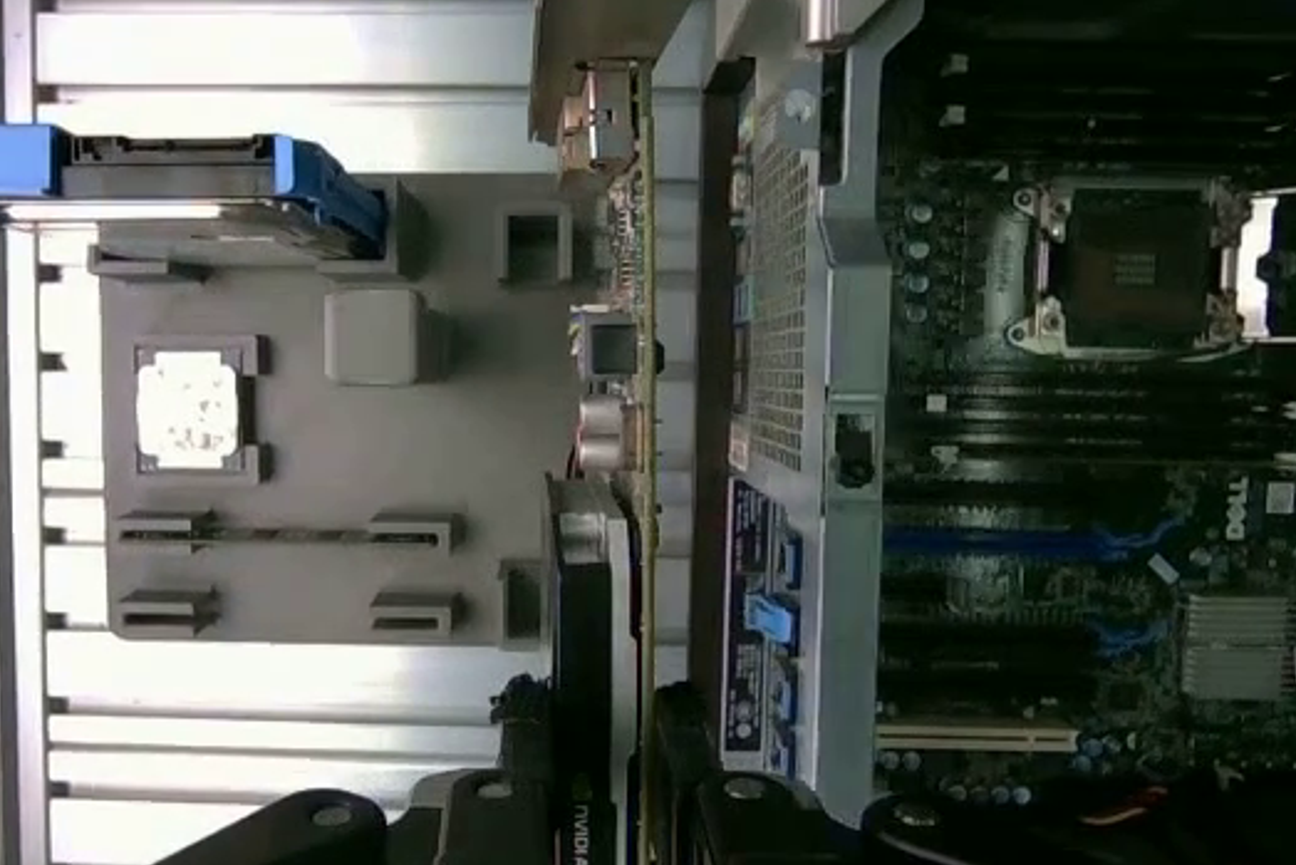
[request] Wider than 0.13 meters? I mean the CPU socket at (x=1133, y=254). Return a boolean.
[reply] false
